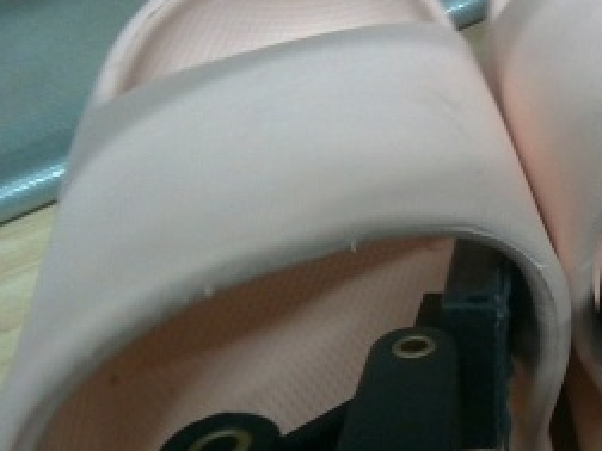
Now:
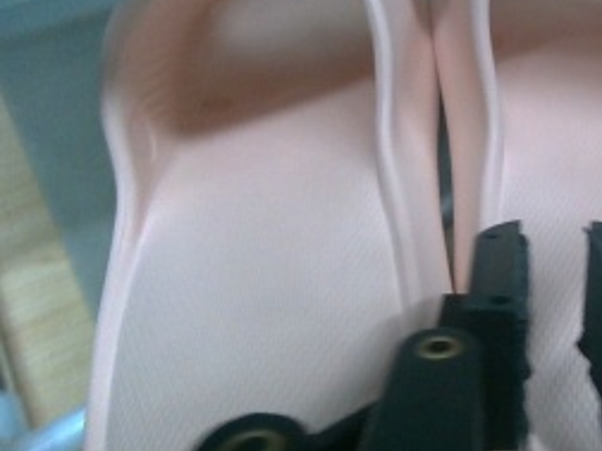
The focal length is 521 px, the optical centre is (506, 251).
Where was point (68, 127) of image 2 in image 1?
out of view
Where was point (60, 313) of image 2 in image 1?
out of view
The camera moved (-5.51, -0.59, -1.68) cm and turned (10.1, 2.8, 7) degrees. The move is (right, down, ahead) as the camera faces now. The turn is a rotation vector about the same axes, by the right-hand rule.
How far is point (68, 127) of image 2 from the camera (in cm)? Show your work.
Match in image 1: out of view, so can't triangulate
Estimated depth ≈ 21.7 cm
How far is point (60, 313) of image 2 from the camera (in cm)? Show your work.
Match in image 1: out of view, so can't triangulate
Estimated depth ≈ 17.2 cm
